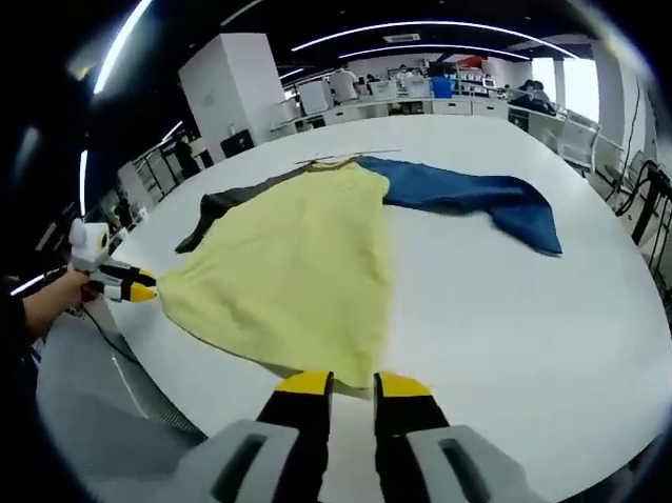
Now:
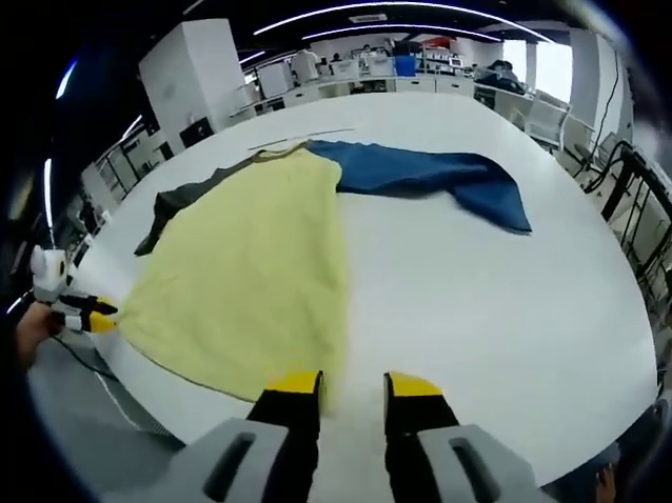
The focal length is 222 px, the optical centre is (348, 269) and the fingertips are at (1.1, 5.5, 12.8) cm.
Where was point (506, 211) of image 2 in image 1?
[539, 233]
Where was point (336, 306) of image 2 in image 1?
[381, 305]
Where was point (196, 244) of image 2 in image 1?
[247, 241]
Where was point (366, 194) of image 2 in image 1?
[410, 207]
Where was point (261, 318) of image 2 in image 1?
[309, 309]
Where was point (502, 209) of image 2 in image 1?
[535, 231]
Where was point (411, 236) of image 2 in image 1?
[452, 250]
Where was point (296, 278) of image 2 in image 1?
[343, 277]
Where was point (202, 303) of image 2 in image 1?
[250, 293]
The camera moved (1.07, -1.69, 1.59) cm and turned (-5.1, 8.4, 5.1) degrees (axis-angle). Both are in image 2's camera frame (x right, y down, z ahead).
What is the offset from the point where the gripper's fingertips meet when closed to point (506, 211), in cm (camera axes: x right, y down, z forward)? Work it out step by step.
Same point in image 1: (539, 233)
Lens distortion: too large to triangulate
Estimated depth ~ 18.7 cm
Right of the camera ~ 16.9 cm
Down from the camera ~ -6.2 cm
Offset = (right, down, depth) - fingertips = (16.9, -6.2, 18.7) - (1.1, 5.5, 12.8) = (15.8, -11.7, 5.9) cm
If I closed now, would that point be between the fingertips? no
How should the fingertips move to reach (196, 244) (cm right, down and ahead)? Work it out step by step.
Same point in image 1: (247, 241)
Lens distortion: too large to triangulate
Estimated depth ~ 25.3 cm
Right of the camera ~ -20.9 cm
Down from the camera ~ -3.4 cm
Offset = (right, down, depth) - fingertips = (-20.9, -3.4, 25.3) - (1.1, 5.5, 12.8) = (-22.0, -8.9, 12.5) cm
If I closed now, would that point be between the fingertips? no
